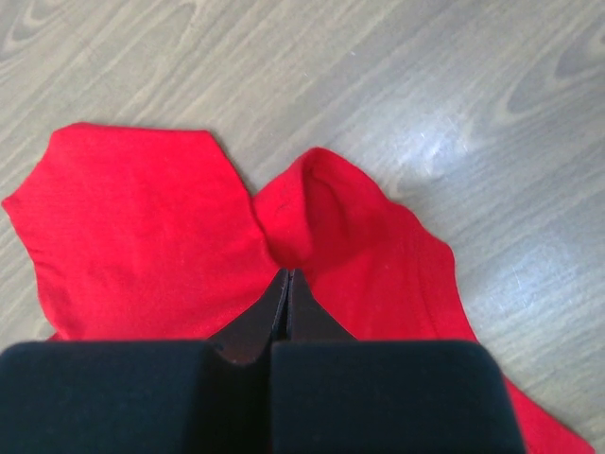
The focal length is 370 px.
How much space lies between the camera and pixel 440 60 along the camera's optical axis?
0.19 meters

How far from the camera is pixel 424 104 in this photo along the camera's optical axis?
195 mm

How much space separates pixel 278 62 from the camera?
0.21m

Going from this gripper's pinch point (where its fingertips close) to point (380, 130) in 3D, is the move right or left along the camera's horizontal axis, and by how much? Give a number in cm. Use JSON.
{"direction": "right", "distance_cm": 4.7}

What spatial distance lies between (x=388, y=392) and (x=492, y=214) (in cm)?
18.5

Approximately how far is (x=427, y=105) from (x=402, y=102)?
0.52 inches

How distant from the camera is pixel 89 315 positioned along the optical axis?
0.841ft

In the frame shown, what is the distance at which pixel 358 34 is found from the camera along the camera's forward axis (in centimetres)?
19.9

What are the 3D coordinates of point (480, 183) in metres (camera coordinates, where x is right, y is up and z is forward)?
(0.091, 0.023, 0.192)

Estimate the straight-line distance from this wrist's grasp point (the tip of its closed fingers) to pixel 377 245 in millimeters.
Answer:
71

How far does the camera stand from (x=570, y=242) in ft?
0.60

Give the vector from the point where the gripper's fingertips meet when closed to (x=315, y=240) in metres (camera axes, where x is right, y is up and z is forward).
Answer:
(0.012, 0.013, 0.059)

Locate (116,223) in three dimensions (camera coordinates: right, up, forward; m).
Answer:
(-0.125, 0.004, 0.245)

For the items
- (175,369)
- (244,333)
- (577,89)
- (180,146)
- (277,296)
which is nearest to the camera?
(175,369)

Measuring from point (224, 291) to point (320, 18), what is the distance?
0.17m

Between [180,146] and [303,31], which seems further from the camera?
[180,146]

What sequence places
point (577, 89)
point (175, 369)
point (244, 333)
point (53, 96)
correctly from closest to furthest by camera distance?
point (175, 369) → point (244, 333) → point (577, 89) → point (53, 96)

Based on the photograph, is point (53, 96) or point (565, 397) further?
point (53, 96)

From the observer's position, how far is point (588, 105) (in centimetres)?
17.7

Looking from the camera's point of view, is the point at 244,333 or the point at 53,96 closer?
the point at 244,333

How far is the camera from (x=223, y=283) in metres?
0.23

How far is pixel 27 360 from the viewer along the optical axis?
0.03m

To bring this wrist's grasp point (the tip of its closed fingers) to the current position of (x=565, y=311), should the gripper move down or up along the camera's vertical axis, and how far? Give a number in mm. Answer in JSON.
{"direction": "down", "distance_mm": 23}

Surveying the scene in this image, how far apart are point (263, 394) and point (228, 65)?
8.17 inches

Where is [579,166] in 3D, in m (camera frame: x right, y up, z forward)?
(0.135, 0.031, 0.180)

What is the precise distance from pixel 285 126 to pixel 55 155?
6.48 inches

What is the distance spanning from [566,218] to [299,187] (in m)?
0.14
